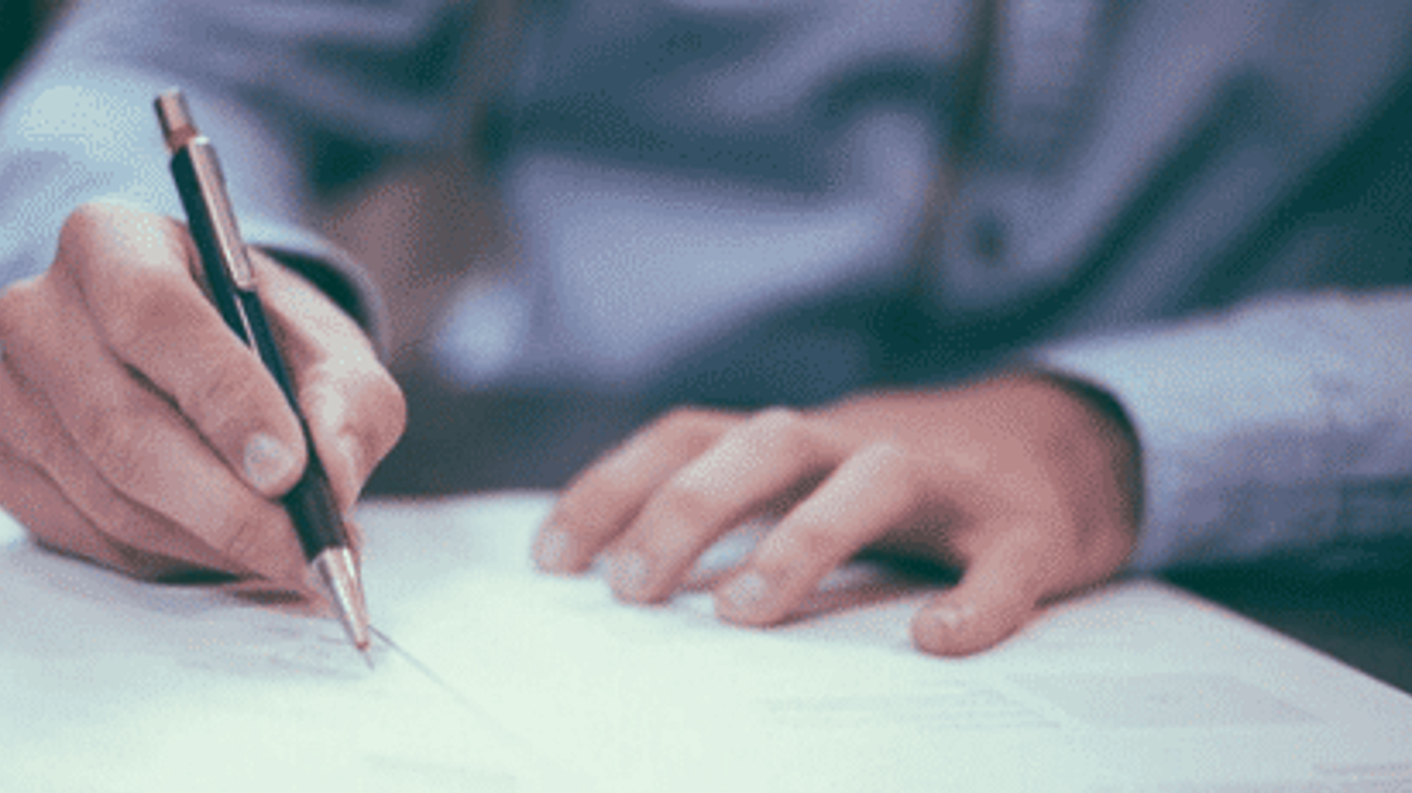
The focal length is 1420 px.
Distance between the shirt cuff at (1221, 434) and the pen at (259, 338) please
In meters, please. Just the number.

0.276

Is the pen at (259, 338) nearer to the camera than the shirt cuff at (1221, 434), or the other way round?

pen

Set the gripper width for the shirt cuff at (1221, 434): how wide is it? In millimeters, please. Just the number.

86

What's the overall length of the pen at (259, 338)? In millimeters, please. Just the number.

136

